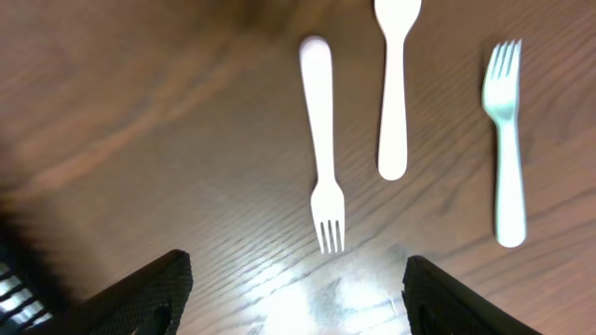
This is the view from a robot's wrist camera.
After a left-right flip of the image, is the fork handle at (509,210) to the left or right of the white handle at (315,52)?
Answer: left
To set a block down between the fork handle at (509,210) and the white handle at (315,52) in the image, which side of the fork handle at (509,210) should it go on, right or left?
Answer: left
